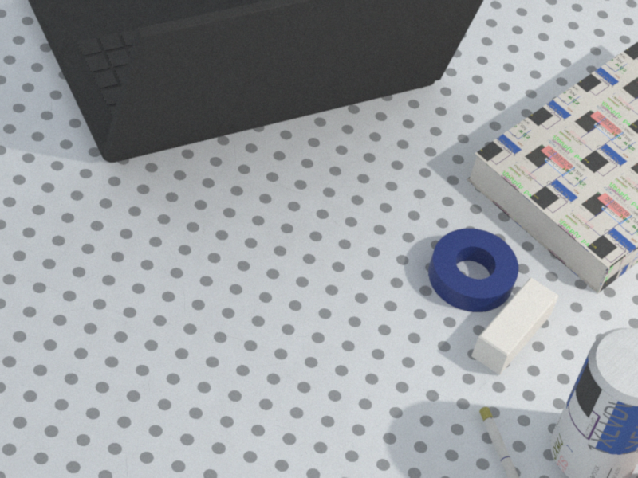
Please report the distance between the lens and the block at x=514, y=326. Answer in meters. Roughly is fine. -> Looks like 1.5 m.
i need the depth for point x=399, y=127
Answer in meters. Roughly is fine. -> Point x=399, y=127 sits about 1.6 m away.
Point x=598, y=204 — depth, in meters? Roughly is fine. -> The camera is 1.6 m from point x=598, y=204.
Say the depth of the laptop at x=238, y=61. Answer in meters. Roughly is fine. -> It's 1.5 m away.
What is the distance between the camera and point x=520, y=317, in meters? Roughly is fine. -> Roughly 1.5 m from the viewpoint.
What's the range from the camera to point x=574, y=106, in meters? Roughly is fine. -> Roughly 1.6 m.
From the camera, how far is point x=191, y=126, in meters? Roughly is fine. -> About 1.6 m from the camera.
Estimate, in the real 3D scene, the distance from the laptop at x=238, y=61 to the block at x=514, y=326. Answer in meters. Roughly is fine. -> Somewhere around 0.3 m.
